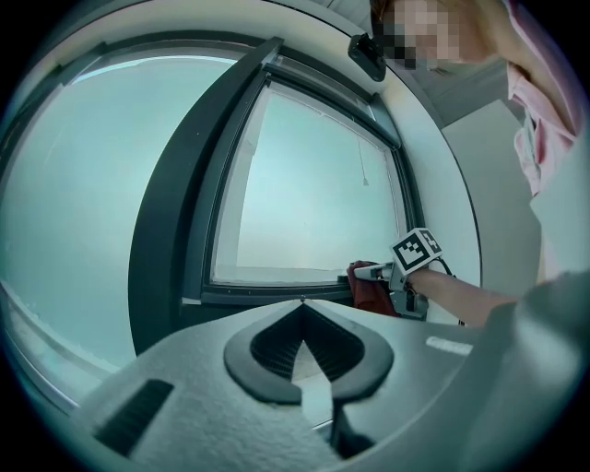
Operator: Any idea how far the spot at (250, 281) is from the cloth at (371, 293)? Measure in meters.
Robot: About 0.281 m apart.
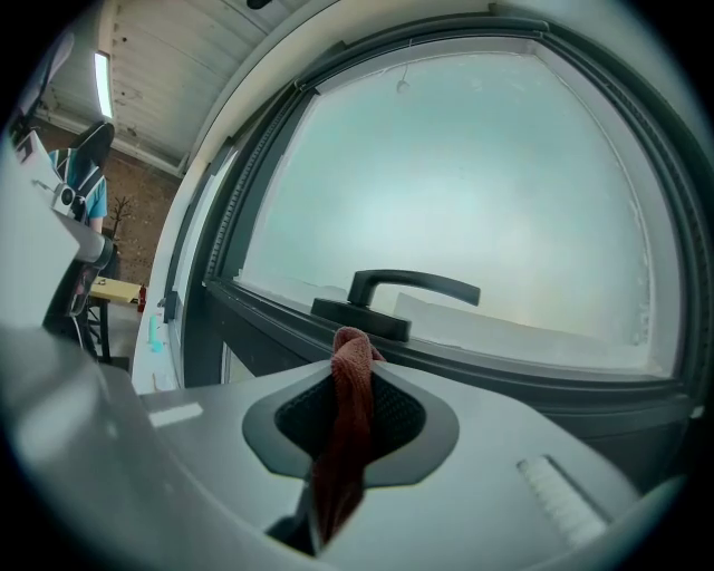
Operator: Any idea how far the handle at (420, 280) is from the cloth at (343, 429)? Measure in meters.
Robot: About 0.123 m apart.
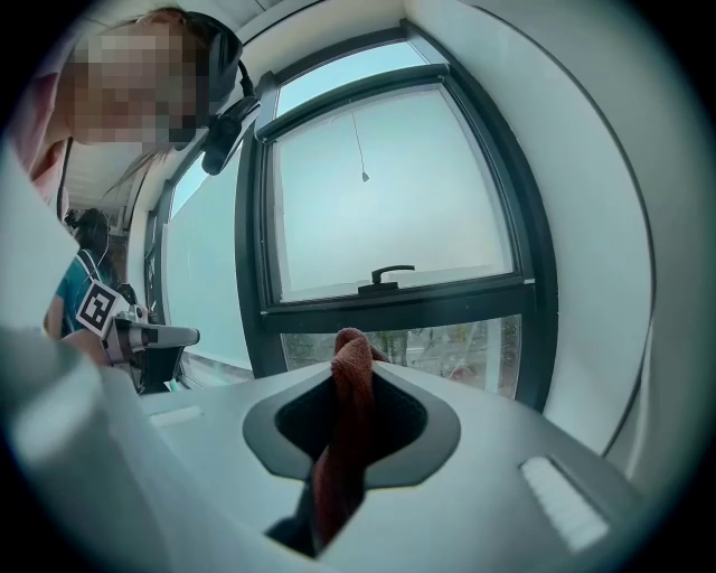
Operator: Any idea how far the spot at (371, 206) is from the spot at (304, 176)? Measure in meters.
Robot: About 0.324 m apart.
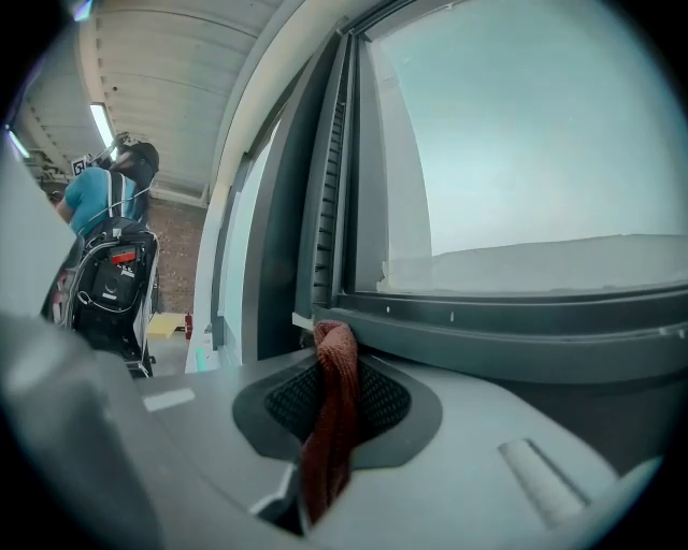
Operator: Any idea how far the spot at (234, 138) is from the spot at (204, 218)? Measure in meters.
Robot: About 2.035 m apart.
